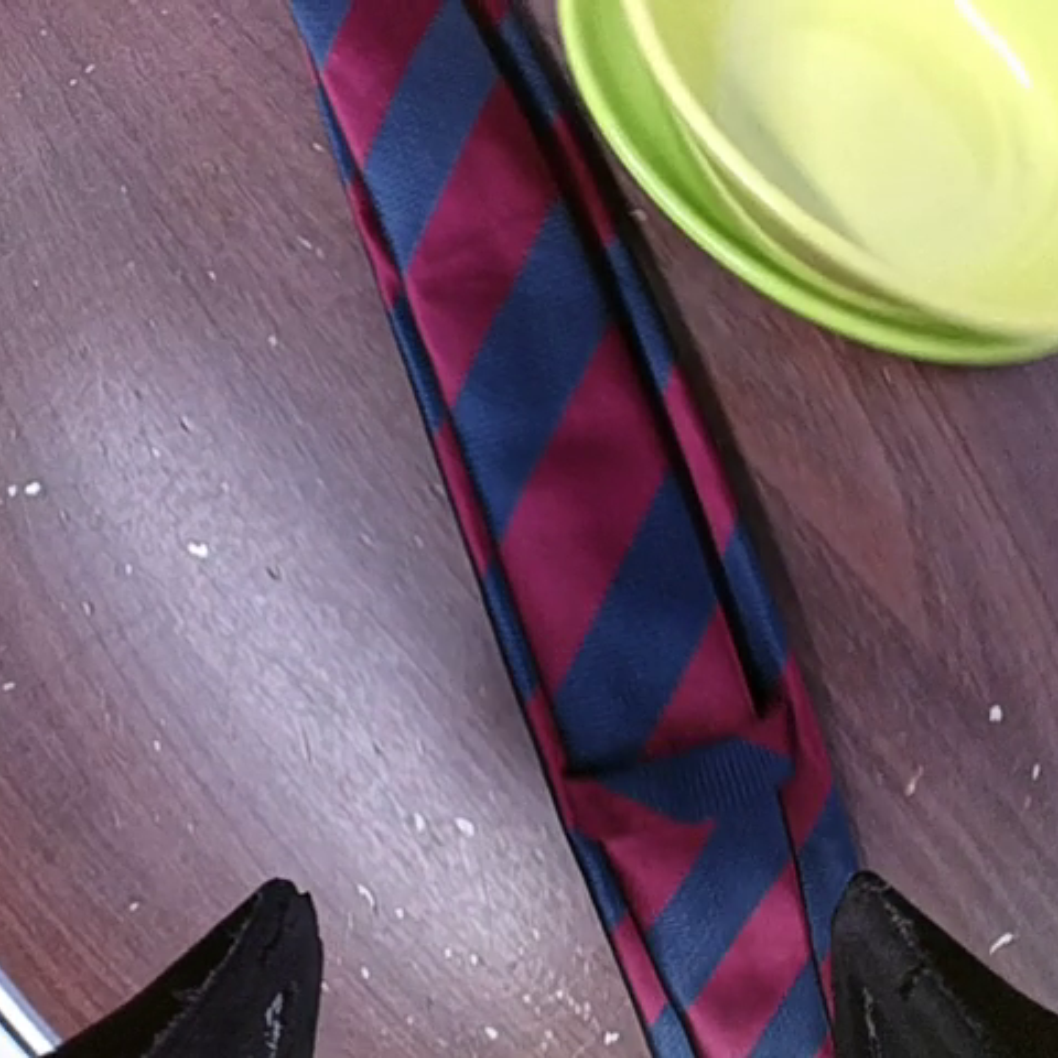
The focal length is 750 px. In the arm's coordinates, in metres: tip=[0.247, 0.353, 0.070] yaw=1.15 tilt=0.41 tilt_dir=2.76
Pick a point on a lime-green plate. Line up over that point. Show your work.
Lime-green plate: at (624, 100)
Going straight down, the gripper lands at: (575, 807)
Gap right in the picture ≈ 0.012 m
Gap up in the picture ≈ 0.134 m
Picture right, in the arm's axes = (cos(yaw), sin(yaw)) = (cos(1.15), sin(1.15)) = (0.408, 0.913)
Picture up, in the arm's axes = (-sin(yaw), cos(yaw)) = (-0.913, 0.408)
Move = gap right * picture right + gap up * picture up = 0.012 * (0.408, 0.913) + 0.134 * (-0.913, 0.408) = (-0.117, 0.066) m
Goal = tip + move = (0.247, 0.353) + (-0.117, 0.066) = (0.130, 0.419) m
Distance to move = sqrt((-0.117)^2 + 0.066^2) = 0.134 m
Lined up to begin with (within 0.02 m)? 0.134 >= 0.02, so no
